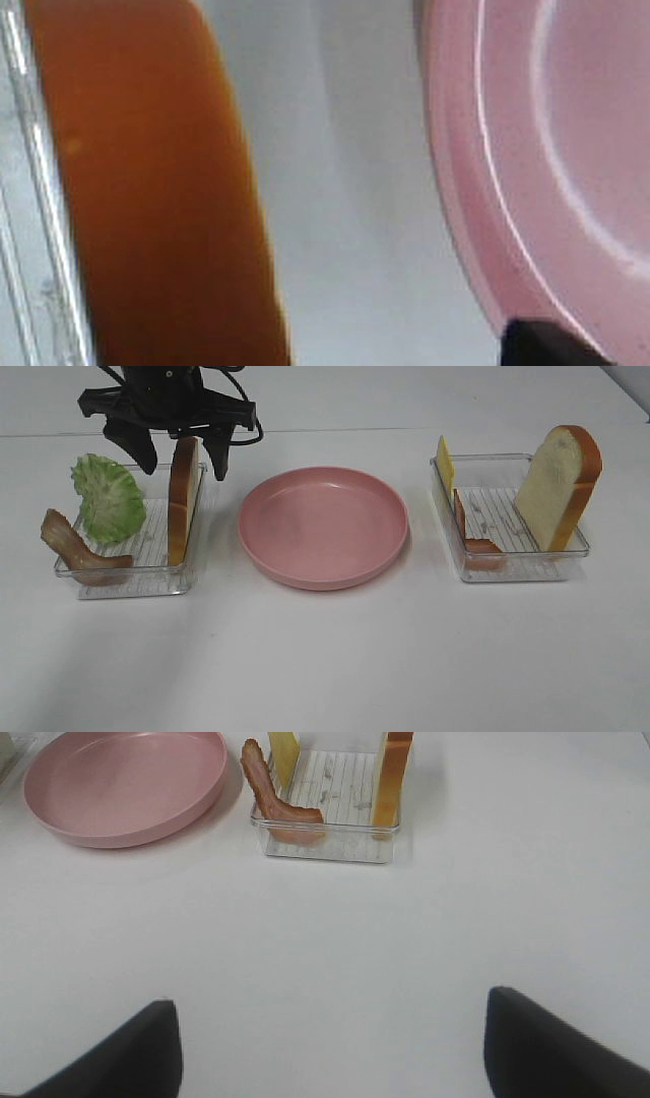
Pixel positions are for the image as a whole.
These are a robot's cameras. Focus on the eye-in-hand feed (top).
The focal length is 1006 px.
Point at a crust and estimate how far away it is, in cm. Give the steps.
Pixel: (191, 360)
Opposite edges: (91, 322), (275, 284)
Apparent size = sqrt((275 - 91)^2 + (322 - 284)^2) = 188 px
True size ≈ 1.8 cm
Distance = focal length * true size / apparent size = 1006 * 1.8 / 188 = 9.6 cm
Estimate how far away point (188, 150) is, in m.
0.10
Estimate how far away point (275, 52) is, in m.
0.23
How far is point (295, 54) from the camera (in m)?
0.23
